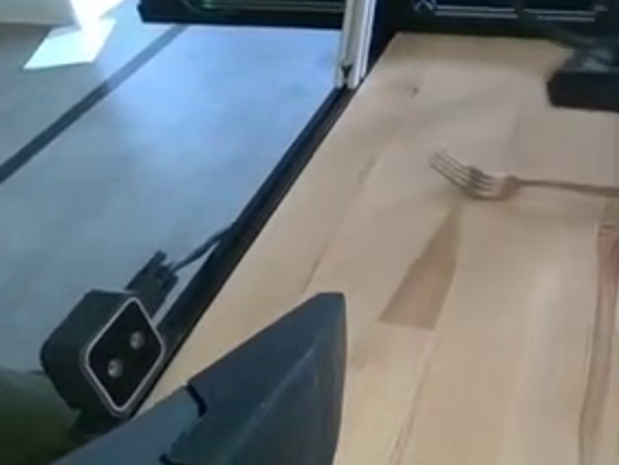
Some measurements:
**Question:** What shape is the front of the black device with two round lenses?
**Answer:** A rounded square

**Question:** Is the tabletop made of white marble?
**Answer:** No, it's light wood.

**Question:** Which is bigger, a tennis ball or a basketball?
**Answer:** A basketball

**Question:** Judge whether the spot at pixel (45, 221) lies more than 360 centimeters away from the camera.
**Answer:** No

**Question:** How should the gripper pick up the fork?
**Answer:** Grasp it across the middle of its handle, keeping the fingers just above the table.

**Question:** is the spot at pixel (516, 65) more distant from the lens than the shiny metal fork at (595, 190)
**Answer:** Yes

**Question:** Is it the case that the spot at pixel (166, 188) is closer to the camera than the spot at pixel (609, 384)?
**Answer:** No

